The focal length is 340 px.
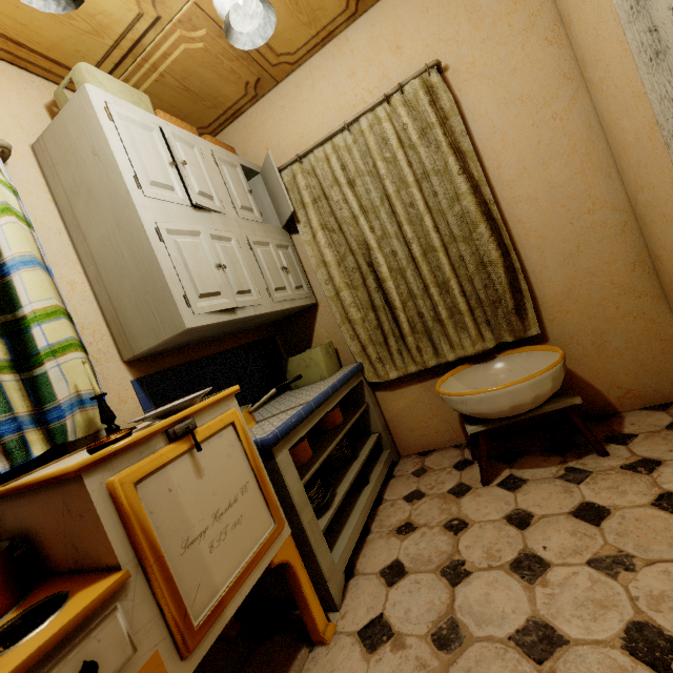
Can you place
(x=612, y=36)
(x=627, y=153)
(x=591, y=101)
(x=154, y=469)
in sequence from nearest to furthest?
(x=154, y=469) → (x=612, y=36) → (x=627, y=153) → (x=591, y=101)

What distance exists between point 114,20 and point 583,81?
2.44m

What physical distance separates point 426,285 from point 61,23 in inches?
90.1

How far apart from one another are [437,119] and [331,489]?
7.15 ft

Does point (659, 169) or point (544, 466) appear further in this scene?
point (544, 466)

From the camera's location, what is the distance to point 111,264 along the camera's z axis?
1546 millimetres

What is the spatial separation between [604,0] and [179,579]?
104 inches

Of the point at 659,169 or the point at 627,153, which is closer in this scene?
the point at 659,169

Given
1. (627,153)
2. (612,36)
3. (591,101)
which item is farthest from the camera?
(591,101)

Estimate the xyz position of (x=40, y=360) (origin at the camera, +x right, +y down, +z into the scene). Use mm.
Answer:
(-1105, 88, 1256)

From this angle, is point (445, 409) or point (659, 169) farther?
point (445, 409)

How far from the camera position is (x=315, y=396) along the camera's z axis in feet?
5.99

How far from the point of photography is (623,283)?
6.30 ft

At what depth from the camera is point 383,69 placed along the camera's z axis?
2184 millimetres

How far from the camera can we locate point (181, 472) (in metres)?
1.02

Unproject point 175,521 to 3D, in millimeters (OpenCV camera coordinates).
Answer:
(-458, 524, 955)

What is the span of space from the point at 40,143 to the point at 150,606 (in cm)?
198

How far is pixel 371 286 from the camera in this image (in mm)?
2410

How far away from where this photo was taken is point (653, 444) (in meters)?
1.66

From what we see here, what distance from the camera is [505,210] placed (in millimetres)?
2070

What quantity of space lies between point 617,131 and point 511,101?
0.58 meters

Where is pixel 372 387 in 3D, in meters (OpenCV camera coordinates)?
(0.28, 0.40, 2.61)

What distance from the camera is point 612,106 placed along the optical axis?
166 cm
